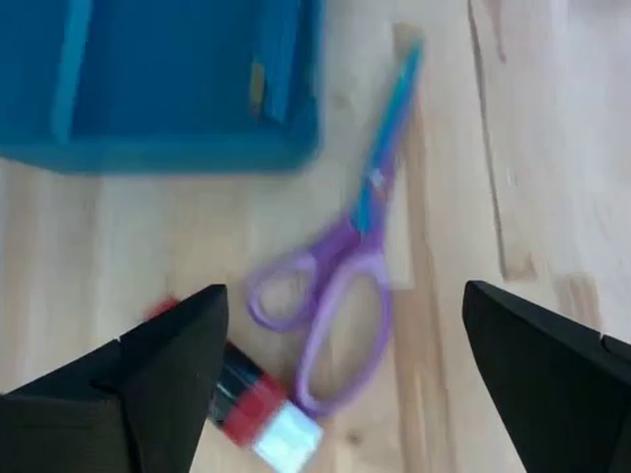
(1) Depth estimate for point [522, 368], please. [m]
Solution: approx. 0.083 m
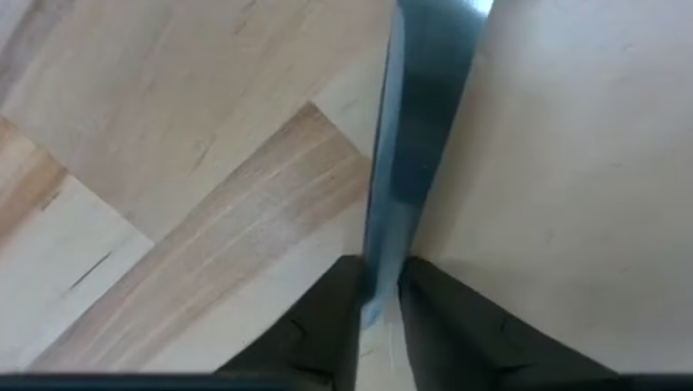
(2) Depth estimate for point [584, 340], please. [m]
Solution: approx. 0.105 m
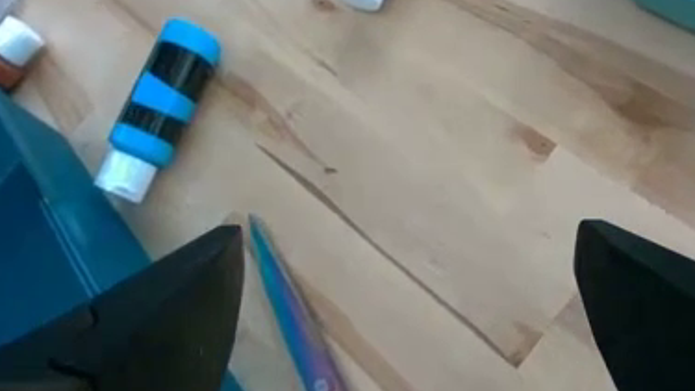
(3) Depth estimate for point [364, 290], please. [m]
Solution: approx. 0.278 m
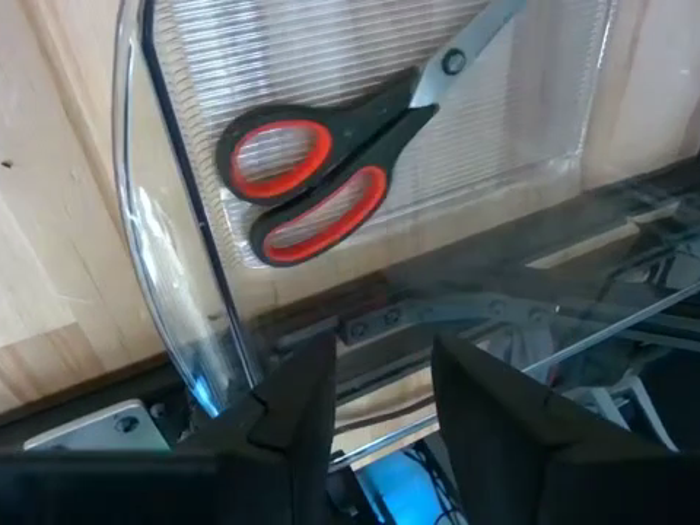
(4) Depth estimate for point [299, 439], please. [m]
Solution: approx. 0.063 m
